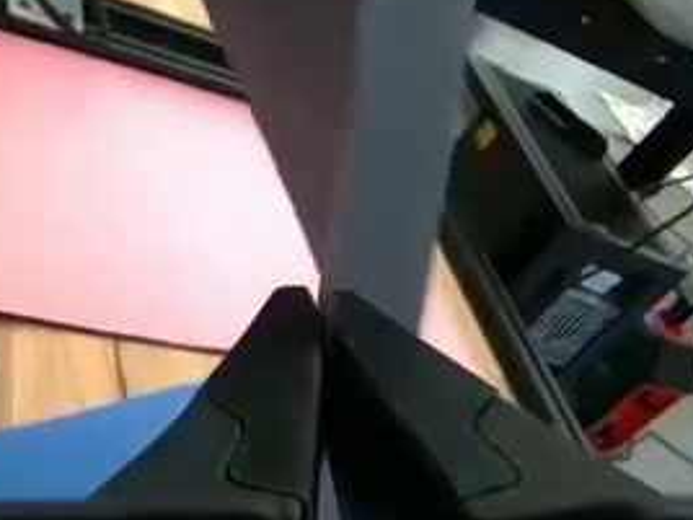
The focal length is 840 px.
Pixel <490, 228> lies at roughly 1236 millimetres from the camera.
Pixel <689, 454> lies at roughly 2215 millimetres from the camera.
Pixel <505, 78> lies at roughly 1413 millimetres from the camera.
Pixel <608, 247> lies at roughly 1153 millimetres from the camera.
